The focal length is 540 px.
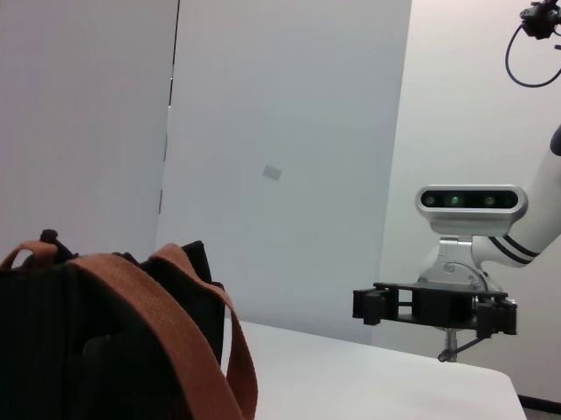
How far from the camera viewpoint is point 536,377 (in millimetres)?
2055

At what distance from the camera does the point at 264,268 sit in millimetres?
960

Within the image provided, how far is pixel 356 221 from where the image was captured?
0.921 metres

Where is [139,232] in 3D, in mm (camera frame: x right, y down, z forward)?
(-248, 40, 950)

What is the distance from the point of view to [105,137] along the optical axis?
809 millimetres

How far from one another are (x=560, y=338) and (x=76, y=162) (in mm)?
1899

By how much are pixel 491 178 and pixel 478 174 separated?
5.3 cm

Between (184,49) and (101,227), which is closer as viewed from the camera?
(101,227)

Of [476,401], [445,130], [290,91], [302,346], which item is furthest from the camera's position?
[445,130]

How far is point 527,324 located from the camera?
2.033 meters

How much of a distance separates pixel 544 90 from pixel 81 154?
1.914m

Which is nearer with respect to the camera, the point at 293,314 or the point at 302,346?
the point at 302,346

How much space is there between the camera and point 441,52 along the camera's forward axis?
85.98 inches

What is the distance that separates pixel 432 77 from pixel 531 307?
3.151ft

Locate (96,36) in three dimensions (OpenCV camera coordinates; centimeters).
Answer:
(-25.4, -24.0, 75.0)

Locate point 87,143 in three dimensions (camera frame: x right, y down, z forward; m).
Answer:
(-0.274, -0.094, 0.771)

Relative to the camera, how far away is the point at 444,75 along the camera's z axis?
2.185 m

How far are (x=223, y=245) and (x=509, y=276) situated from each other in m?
1.424

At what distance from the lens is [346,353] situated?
31.88 inches

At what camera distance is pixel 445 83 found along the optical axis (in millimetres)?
2186

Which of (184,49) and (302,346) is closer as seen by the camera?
(302,346)

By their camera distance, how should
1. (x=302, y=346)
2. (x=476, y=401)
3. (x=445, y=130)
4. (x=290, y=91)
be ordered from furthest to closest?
1. (x=445, y=130)
2. (x=290, y=91)
3. (x=302, y=346)
4. (x=476, y=401)

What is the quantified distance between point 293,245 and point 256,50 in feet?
1.142
